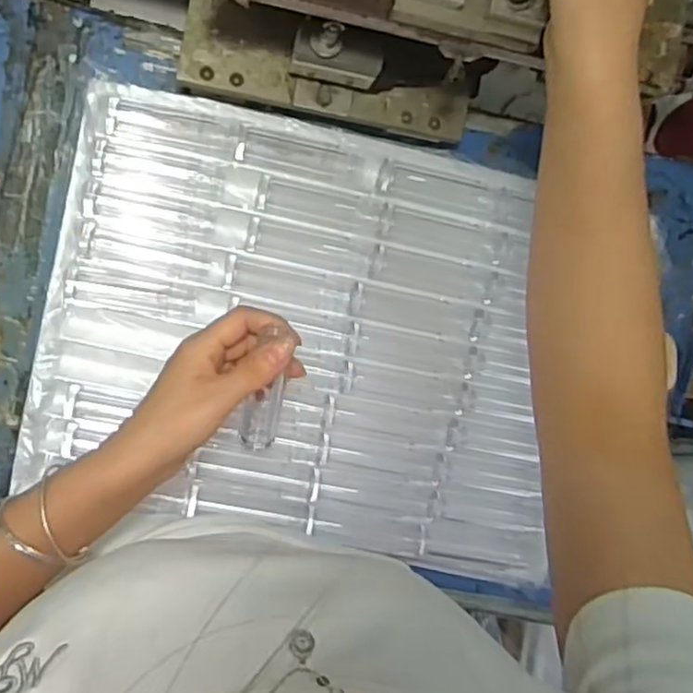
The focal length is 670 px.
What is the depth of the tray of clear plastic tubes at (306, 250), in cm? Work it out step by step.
Endpoints: (45, 299), (531, 391)
Physical span ≈ 35.9 cm
Span in the image = √((531 - 45)² + (391 - 299)²) = 495 px
Depth = focal length · physical span / span in the image = 670 · 35.9 / 495 = 48.6 cm
